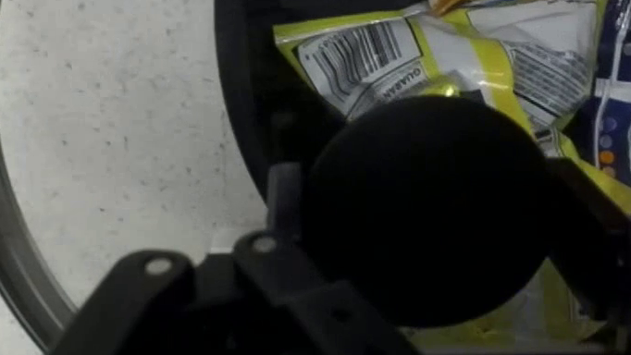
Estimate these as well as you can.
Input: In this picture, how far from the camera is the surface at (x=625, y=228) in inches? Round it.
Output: 5 inches
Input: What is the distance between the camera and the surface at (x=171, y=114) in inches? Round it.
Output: 11 inches
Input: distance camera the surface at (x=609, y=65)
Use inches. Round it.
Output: 9 inches
